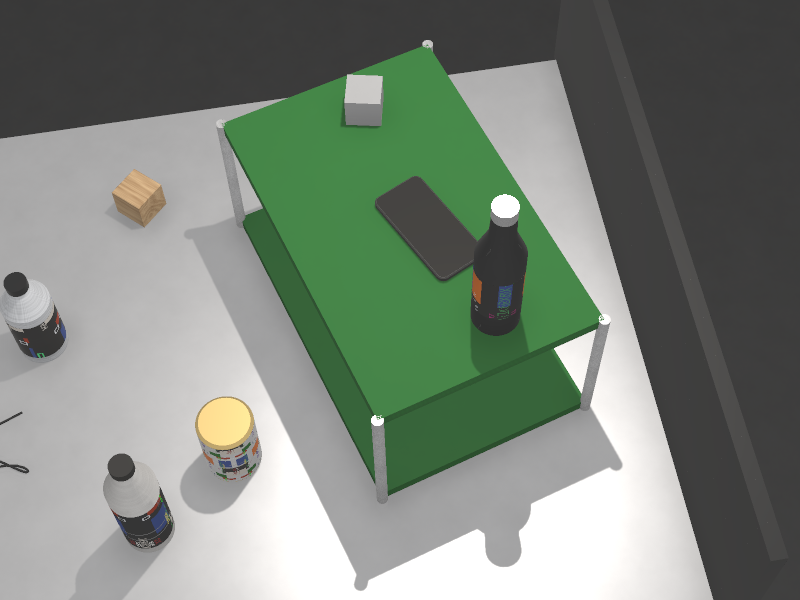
Between the block at pixel (364, 100) and the phone at pixel (428, 227), the distance is 0.19 m.
Between the bottle at pixel (499, 271) and the point at (300, 539), the distance is 0.48 m.
Between the point at (263, 541) and the point at (169, 101), the distance is 1.59 m.
Between the point at (319, 412) and the point at (450, 446), the distance is 0.18 m.
Between the point at (131, 537) and the point at (414, 459), the distance is 0.37 m.
The depth of the point at (169, 101) is 3.14 m.
Between the block at pixel (364, 100) and the bottle at pixel (499, 271), the one lying at greater depth is the block.
